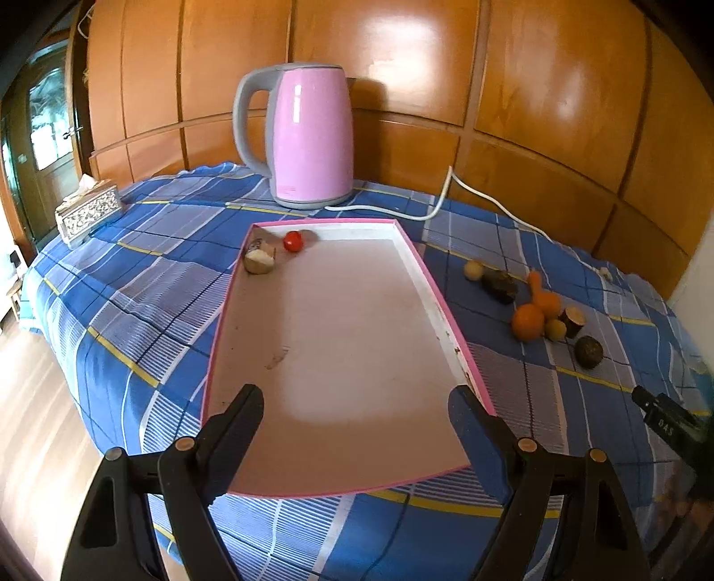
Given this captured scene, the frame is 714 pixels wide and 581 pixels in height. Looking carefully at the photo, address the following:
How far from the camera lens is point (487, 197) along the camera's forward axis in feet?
1.477

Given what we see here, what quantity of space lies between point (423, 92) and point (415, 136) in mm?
96

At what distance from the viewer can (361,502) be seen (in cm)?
13.2

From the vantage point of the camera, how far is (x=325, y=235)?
0.342m

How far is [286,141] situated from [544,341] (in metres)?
0.429

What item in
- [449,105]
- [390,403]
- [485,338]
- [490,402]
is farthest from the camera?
[449,105]

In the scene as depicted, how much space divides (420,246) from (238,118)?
0.323 meters

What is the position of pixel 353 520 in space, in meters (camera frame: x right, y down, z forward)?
(-0.002, 0.140, 0.124)

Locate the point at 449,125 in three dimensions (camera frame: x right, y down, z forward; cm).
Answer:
(18.0, -32.4, 44.5)

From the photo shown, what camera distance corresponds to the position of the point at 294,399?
17.9 cm

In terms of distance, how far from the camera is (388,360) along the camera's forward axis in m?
0.212

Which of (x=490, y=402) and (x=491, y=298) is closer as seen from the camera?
(x=490, y=402)

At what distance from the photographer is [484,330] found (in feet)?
0.832

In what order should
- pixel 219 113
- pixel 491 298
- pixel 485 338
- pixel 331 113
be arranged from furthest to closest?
1. pixel 219 113
2. pixel 331 113
3. pixel 491 298
4. pixel 485 338

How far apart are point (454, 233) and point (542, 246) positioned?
0.180m

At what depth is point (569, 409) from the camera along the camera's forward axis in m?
0.183

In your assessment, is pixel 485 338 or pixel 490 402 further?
pixel 485 338

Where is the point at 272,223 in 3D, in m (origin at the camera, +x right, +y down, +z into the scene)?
(-0.105, -0.085, 0.323)

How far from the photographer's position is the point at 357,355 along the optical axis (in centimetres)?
21.4

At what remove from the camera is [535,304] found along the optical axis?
0.893ft

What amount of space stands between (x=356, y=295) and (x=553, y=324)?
0.225 m

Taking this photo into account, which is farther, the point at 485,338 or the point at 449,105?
the point at 449,105

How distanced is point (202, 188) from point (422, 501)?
659mm
